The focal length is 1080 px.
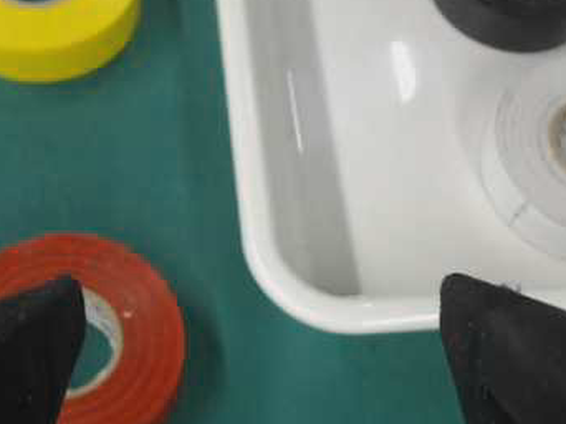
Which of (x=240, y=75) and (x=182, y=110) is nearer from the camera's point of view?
(x=240, y=75)

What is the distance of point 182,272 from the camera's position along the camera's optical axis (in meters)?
0.358

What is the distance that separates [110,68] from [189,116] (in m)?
0.035

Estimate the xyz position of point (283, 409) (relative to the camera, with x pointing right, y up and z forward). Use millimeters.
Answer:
(0, -63, 338)

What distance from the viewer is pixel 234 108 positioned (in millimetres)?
343

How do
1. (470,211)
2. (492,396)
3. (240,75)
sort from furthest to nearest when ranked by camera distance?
(470,211), (240,75), (492,396)

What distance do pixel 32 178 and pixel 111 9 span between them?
0.068 metres

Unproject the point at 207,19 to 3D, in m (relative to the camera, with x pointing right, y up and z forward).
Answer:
(-0.029, 0.073, 0.412)

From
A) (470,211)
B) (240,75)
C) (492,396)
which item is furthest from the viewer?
(470,211)

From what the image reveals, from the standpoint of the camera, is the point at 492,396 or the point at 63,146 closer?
the point at 492,396

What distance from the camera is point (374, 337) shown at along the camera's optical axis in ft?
1.162

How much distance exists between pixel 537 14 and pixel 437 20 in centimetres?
3.9

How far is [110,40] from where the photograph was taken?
15.40 inches

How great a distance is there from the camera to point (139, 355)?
12.73 inches

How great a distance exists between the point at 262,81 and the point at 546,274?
0.386 ft

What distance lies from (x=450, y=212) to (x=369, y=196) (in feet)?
0.095

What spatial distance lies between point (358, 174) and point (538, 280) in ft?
0.238

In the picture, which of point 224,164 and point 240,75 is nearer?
point 240,75

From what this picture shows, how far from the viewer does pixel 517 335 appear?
0.120m

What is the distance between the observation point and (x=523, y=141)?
1.221 feet

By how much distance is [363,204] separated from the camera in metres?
0.376

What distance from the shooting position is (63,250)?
335 millimetres

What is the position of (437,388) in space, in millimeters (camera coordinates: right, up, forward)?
(50, -57, 347)
